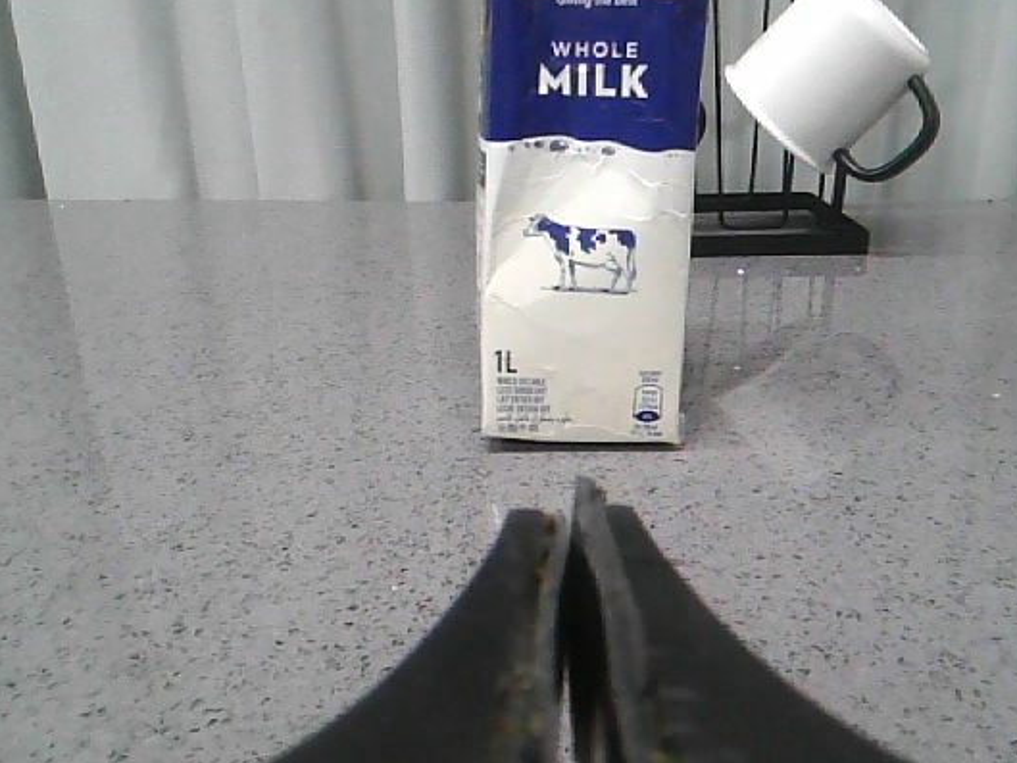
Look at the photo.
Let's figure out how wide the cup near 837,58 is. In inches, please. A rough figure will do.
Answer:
5 in
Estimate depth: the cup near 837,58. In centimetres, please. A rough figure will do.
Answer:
53 cm
